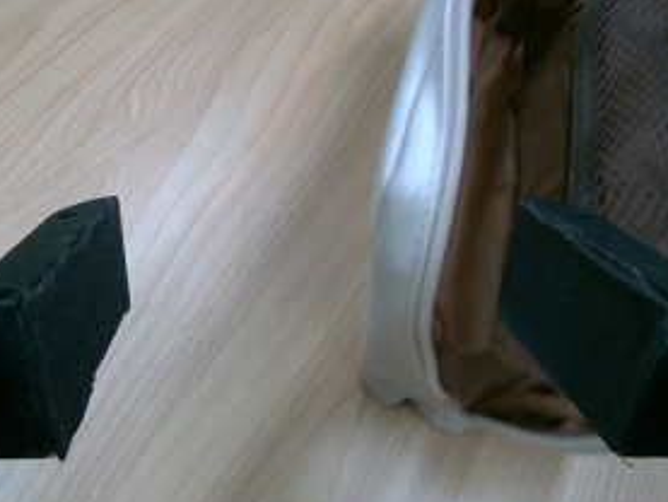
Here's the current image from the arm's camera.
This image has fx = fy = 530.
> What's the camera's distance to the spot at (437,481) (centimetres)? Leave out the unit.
17.5
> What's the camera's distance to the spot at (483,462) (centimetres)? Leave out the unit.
18.1
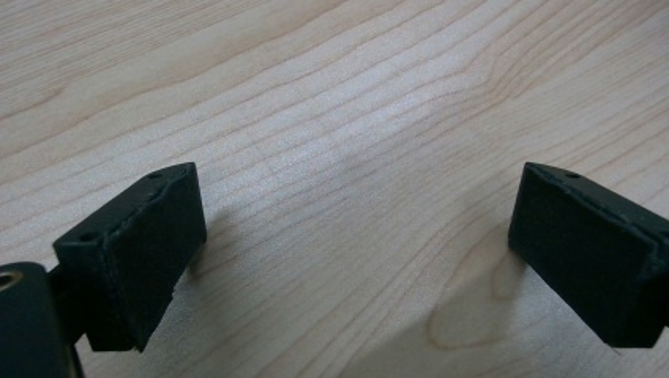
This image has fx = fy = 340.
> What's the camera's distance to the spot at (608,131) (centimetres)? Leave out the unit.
11.3
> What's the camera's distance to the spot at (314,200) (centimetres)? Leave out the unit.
10.2
